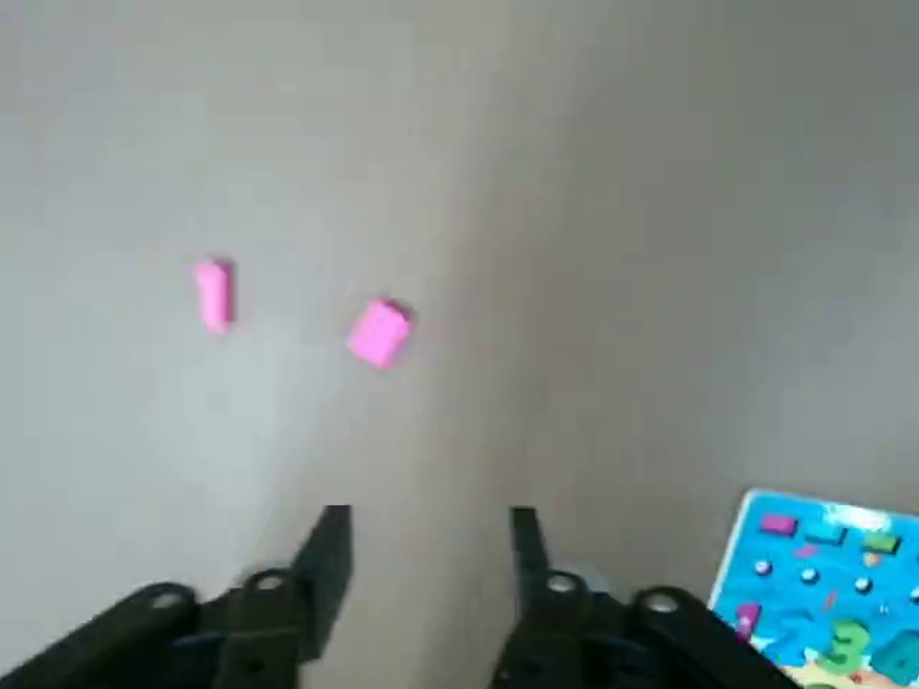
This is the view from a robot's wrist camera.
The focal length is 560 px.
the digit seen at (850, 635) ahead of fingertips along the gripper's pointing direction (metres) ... 0.211
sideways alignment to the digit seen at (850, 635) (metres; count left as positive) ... -0.274
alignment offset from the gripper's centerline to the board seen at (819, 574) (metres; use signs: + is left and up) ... -0.249, -0.129
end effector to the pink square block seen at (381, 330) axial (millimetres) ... 178
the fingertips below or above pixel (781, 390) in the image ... below
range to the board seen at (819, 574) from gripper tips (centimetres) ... 35.1
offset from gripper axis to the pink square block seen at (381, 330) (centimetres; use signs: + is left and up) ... 4.2, 4.1
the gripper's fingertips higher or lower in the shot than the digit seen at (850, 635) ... higher
